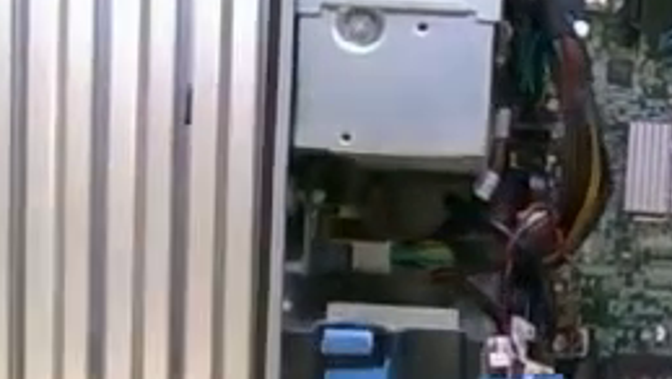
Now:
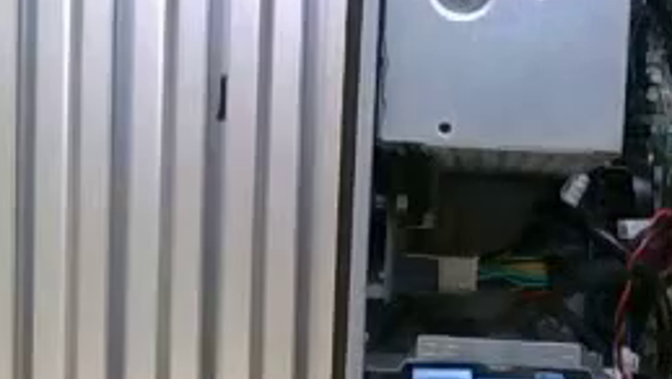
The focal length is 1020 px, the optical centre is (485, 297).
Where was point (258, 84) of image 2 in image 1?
[218, 95]
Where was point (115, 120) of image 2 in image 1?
[95, 126]
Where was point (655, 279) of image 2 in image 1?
[539, 261]
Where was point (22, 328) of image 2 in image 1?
[15, 306]
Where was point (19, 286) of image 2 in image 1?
[12, 270]
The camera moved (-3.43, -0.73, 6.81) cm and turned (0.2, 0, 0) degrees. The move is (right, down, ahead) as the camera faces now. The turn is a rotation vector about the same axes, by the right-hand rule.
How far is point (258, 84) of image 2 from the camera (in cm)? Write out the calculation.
In image 1: (218, 95)
Lens distortion: small
Without the rotation = (218, 95) rotated by (-0.2, 0, 0) degrees = (218, 99)
Shift in x = 218 − 258 = -40 px
Pixels from centre = 218 − 485 = -267 px
Depth = (focal length × move right − pixels from centre × move ahead) / shift = (1020 × (-3.43) − (-267) × 6.81) / (-40) = (-3498.6 − (-1818.27)) / (-40) = -1680.33 / (-40) = 42.0 cm
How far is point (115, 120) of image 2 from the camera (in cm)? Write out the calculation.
In image 1: (95, 126)
Lens distortion: small
Without the rotation = (95, 126) rotated by (-0.2, 0, 0) degrees = (95, 130)
Shift in x = 95 − 115 = -20 px
Pixels from centre = 95 − 485 = -390 px
Depth = (focal length × move right − pixels from centre × move ahead) / shift = (1020 × (-3.43) − (-390) × 6.81) / (-20) = (-3498.6 − (-2655.9)) / (-20) = -842.7 / (-20) = 42.1 cm
